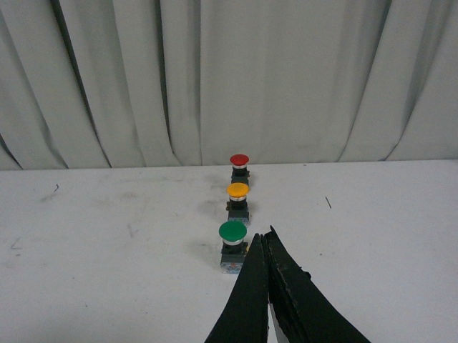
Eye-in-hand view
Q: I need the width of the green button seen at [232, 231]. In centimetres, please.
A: My estimate is 3.7 cm.
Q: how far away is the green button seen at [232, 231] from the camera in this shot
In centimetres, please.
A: 38.5 cm or so.
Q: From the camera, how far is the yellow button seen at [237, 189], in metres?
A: About 0.474 m.
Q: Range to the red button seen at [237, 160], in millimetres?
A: 565 mm, roughly.
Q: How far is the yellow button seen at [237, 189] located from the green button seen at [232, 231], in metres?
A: Estimated: 0.104 m.
